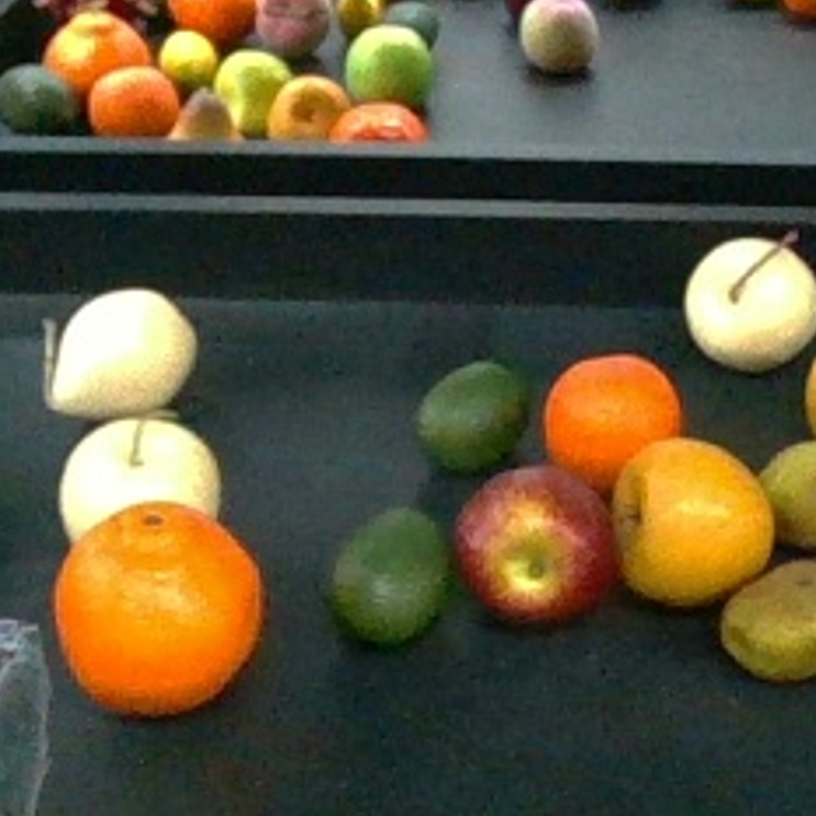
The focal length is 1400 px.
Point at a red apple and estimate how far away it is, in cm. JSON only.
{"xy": [537, 548], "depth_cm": 68.5}
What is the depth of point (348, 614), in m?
0.687
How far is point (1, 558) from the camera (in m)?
0.758
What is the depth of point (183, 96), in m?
1.428
